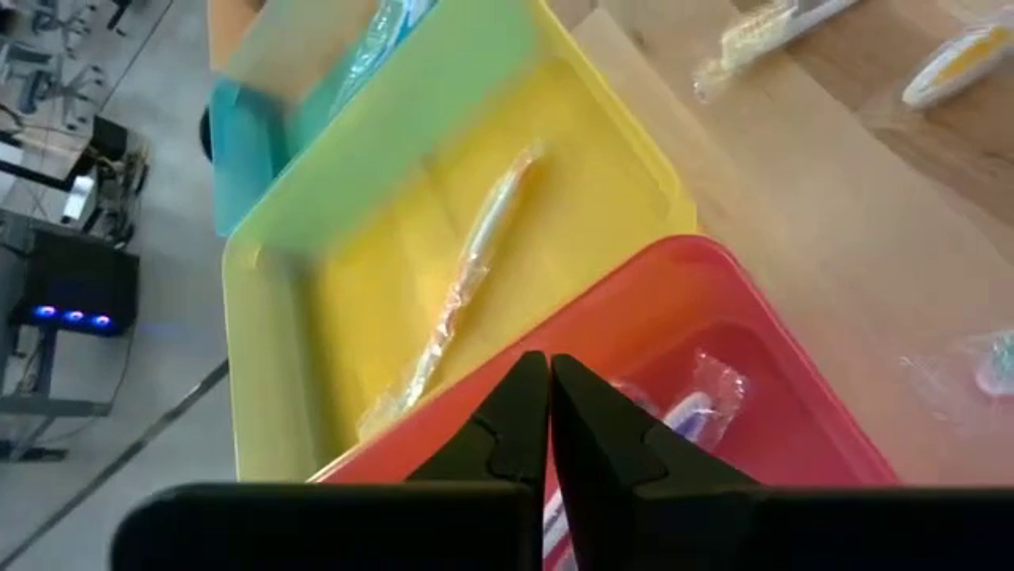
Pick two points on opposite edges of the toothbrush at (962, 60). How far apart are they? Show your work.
True span ≈ 1.7 cm
Opposite edges: (950, 41), (976, 80)
Apparent span = √((976 − 950)² + (80 − 41)²) = 47 px
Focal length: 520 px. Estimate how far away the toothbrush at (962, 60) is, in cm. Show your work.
Depth = focal length × true span ÷ apparent span = 520 × 1.7 ÷ 47 = 18.8 cm
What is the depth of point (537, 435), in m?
0.07
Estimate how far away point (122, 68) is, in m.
3.83
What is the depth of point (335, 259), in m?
0.38
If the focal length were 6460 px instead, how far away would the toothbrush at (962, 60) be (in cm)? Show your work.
Depth = focal length × true span ÷ apparent span = 6460 × 1.7 ÷ 47 = 233.7 cm
